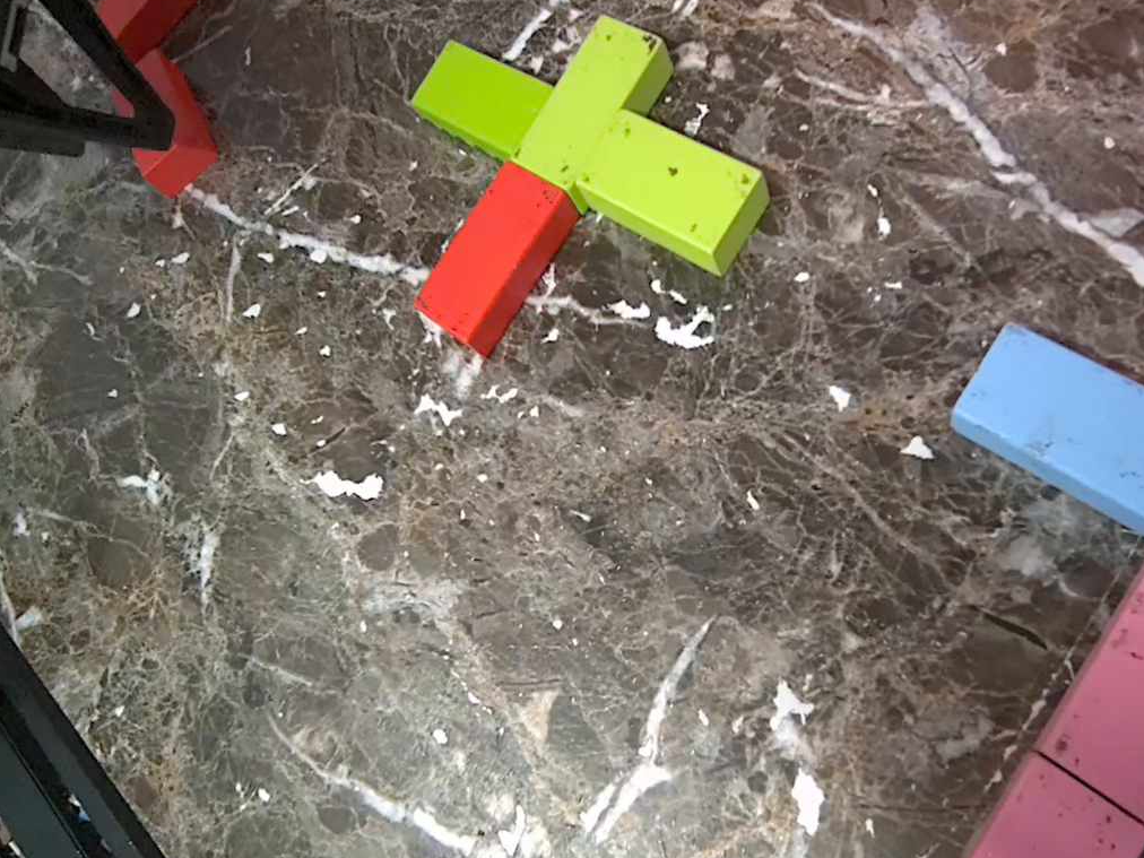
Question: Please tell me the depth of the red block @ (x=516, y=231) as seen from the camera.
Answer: 26.8 centimetres

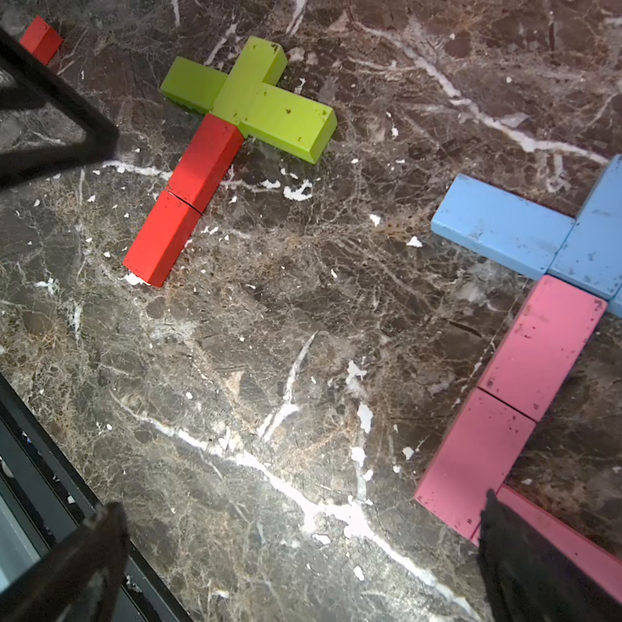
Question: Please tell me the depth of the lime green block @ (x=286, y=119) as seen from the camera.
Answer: 23.2 centimetres

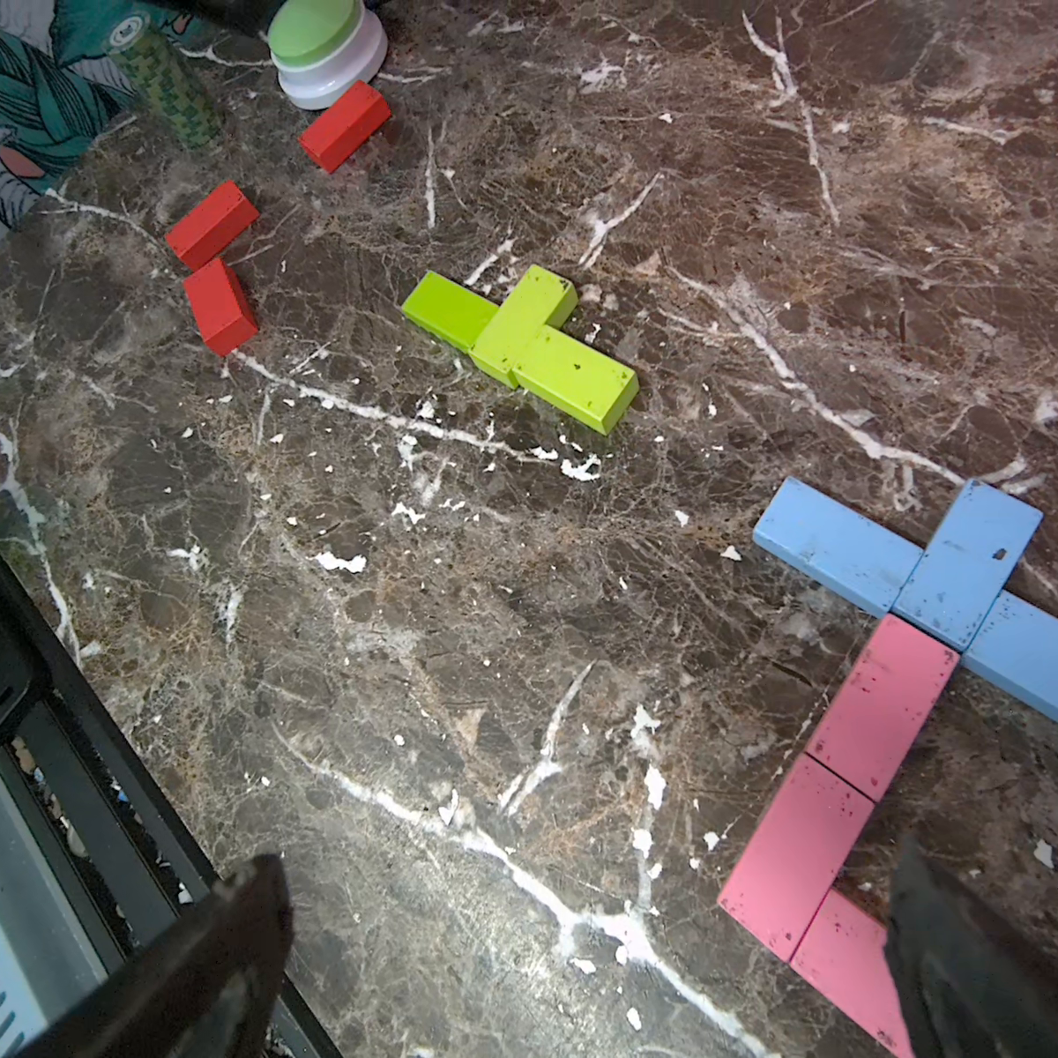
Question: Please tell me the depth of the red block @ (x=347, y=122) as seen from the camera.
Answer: 40.8 centimetres

